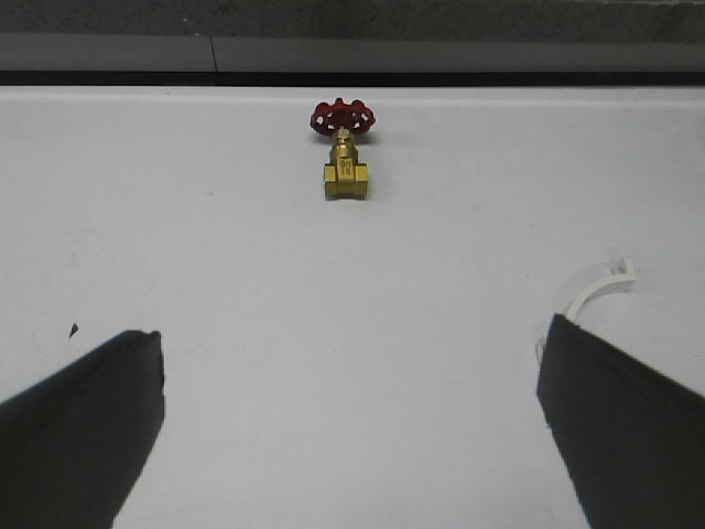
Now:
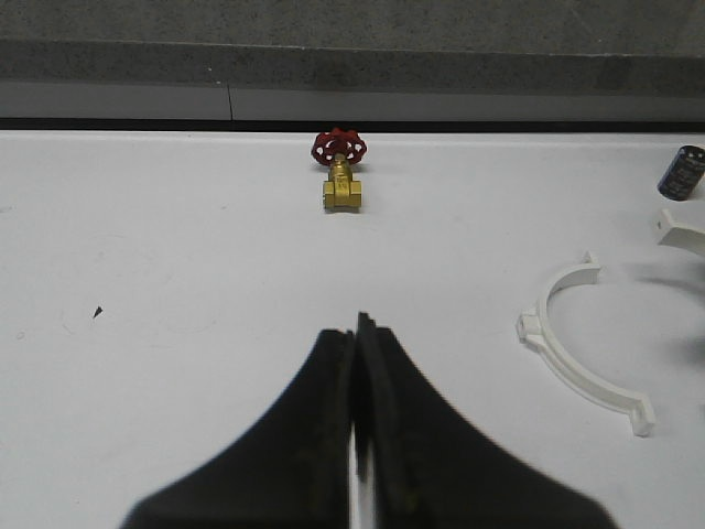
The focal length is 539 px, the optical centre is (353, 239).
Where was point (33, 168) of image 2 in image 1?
out of view
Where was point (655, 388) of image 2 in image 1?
hidden
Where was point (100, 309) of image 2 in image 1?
[76, 326]
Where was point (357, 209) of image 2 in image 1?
[363, 197]
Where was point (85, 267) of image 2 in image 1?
[57, 273]
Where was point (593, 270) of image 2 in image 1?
[627, 282]
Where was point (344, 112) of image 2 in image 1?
[348, 64]
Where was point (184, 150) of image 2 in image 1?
[163, 113]
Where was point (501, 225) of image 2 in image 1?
[527, 216]
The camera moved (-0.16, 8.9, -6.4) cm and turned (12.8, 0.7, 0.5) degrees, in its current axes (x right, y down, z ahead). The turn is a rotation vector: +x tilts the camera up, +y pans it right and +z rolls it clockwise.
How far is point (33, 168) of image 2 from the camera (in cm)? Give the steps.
In image 1: out of view, so can't triangulate
Depth by eye ≈ 51.8 cm
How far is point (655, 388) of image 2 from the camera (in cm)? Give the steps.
In image 1: hidden, so can't triangulate
Depth by eye ≈ 38.0 cm
